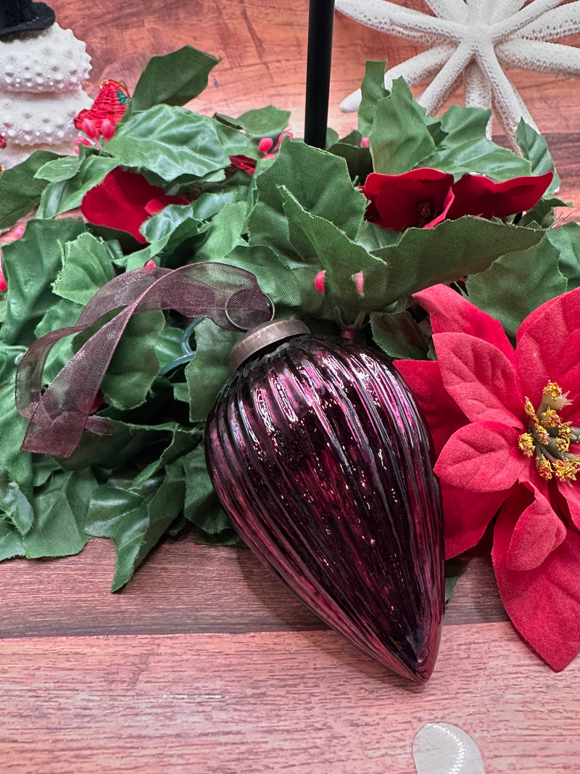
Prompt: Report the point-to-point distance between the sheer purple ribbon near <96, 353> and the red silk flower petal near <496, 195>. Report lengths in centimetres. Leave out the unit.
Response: 17.0

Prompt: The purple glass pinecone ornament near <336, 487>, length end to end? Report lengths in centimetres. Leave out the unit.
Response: 12.8

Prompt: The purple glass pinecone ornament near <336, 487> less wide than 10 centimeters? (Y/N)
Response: Y

